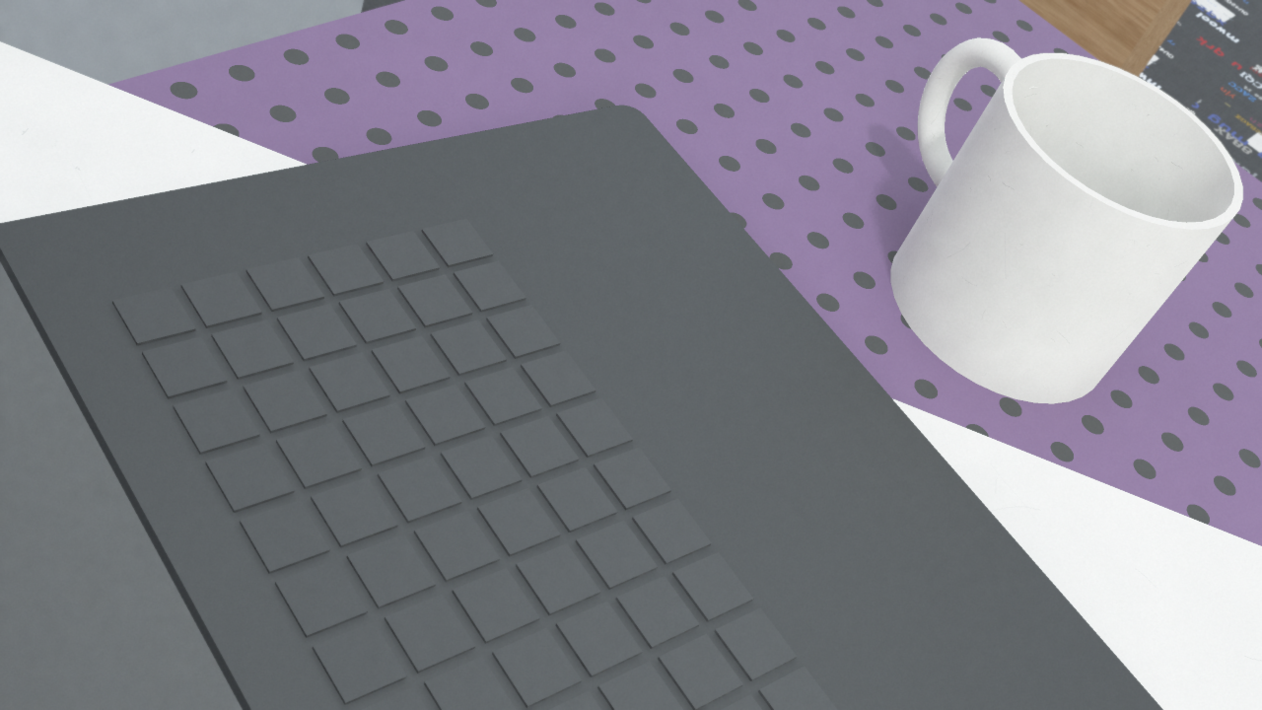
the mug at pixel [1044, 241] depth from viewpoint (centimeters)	45.5
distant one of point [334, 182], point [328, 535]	point [334, 182]
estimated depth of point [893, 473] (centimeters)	43.6
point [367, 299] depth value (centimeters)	41.5
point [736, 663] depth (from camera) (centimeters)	37.2
